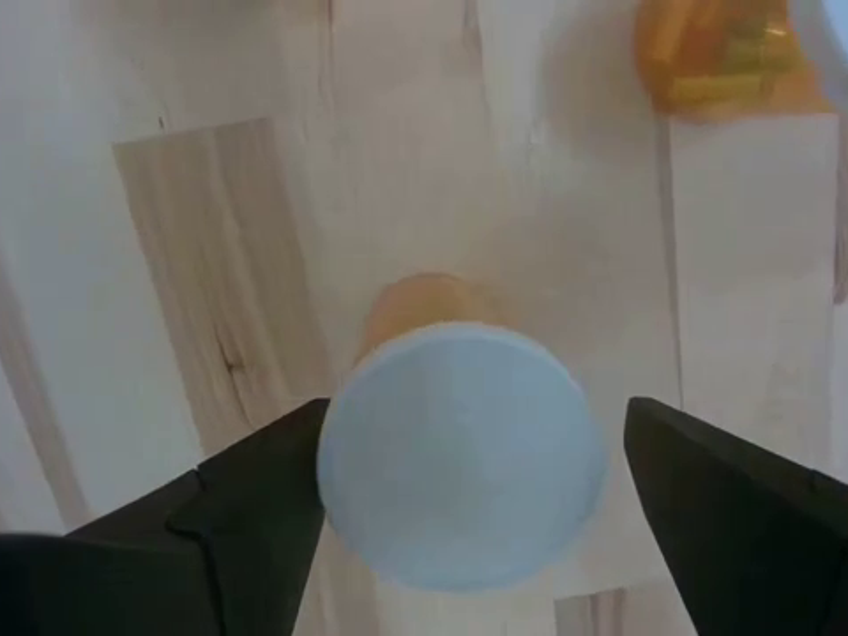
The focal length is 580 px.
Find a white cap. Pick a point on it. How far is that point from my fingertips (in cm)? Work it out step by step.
Where the fingertips would meet: at (484, 419), depth ≈ 10.9 cm
White cap: at (460, 454), depth ≈ 8.6 cm
Forward = object depth − fingertip depth = 8.6 − 10.9 = -2.3 cm
Right of the fingertips ≈ -0.6 cm
Down from the fingertips ≈ 0.1 cm
Straight-line distance = √(forward² + right² + down²) = √((-2.3)² + (-0.6)² + 0.1²) = 2.4 cm
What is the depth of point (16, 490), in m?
0.156
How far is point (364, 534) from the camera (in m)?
0.089
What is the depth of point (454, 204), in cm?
14.3
